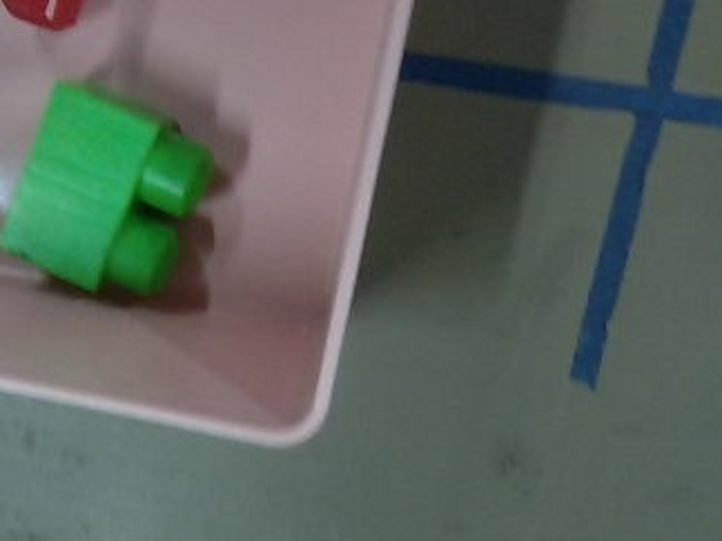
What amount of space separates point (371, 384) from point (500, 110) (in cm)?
11.0

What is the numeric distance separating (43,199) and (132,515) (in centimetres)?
13.5

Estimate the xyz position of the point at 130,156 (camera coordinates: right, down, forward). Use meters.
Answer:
(-0.078, -0.039, 0.351)

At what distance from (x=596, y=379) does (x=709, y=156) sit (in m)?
0.088

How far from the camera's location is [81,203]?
35.4 cm

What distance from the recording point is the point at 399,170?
0.378 metres

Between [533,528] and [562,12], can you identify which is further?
[533,528]

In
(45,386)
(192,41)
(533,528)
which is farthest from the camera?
(533,528)

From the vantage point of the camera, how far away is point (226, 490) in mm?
403

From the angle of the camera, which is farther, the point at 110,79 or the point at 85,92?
the point at 110,79

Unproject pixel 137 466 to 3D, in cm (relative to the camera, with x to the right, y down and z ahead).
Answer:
(-8.9, 7.8, 40.3)

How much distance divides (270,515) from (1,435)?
0.113 m

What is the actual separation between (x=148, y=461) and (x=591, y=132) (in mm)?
208

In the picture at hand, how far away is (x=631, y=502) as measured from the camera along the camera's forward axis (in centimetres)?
39.5

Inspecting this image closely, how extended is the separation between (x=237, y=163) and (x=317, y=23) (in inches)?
2.24

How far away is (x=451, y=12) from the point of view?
36.8cm

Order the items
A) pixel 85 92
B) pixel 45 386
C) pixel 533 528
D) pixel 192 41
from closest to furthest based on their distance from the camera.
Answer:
1. pixel 45 386
2. pixel 85 92
3. pixel 192 41
4. pixel 533 528

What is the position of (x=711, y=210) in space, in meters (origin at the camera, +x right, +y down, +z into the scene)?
(0.123, -0.021, 0.375)

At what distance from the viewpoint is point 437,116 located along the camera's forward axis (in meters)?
0.374

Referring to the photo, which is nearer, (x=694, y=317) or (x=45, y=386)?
(x=45, y=386)

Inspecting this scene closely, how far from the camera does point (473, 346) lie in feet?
1.271

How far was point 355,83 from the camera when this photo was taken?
37.3 cm

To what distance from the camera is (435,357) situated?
389mm
